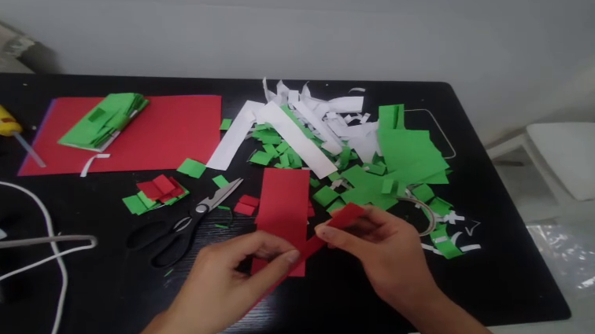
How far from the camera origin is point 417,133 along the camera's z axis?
1.511ft

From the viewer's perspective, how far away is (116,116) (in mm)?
435

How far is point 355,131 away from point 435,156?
0.501 ft

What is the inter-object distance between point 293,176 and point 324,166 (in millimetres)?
59

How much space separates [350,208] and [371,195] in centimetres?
16.6

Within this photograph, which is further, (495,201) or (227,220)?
(495,201)

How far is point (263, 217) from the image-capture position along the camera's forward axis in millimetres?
367

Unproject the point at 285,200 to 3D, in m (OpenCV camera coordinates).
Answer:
(-0.018, 0.065, 0.369)

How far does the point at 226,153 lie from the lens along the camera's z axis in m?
0.43

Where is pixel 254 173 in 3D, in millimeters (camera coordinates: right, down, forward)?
(-72, 14, 420)

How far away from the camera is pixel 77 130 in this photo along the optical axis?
419 millimetres

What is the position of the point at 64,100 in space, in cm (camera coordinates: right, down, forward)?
(-43.6, -16.4, 48.0)

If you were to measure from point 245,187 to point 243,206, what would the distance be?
3.9 centimetres

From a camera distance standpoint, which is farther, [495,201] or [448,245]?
[495,201]

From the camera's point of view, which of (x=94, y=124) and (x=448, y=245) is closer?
(x=448, y=245)

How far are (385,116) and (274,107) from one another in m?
0.20

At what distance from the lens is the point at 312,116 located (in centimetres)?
47.1

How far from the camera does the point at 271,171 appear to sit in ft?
1.34

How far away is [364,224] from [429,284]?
0.09 metres

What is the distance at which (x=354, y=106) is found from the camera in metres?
0.50

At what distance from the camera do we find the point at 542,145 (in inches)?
34.80
